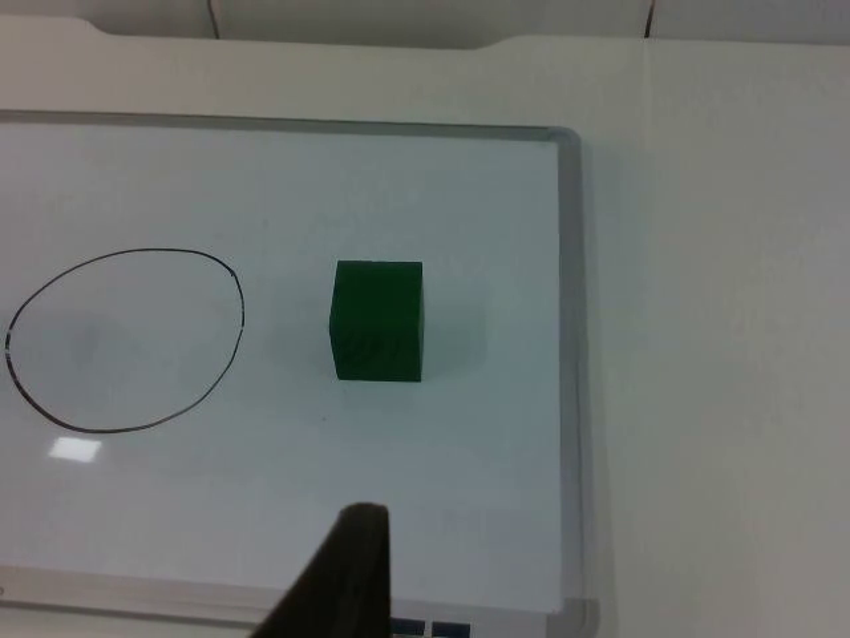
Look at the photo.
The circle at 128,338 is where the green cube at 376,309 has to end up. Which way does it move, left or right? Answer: left
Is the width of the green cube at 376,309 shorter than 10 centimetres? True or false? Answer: true
